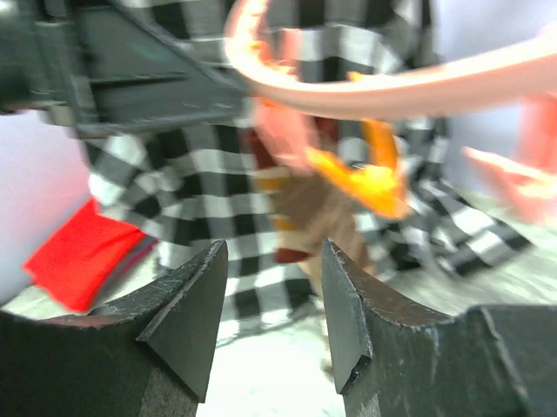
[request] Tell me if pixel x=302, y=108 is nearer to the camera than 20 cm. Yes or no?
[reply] yes
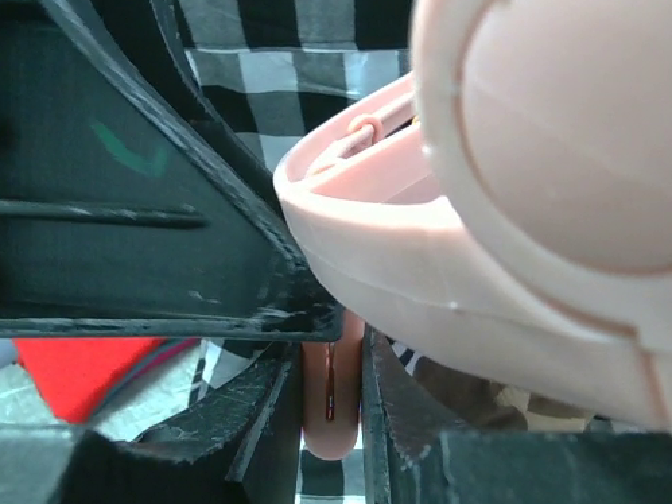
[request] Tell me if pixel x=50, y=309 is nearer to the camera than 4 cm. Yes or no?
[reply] no
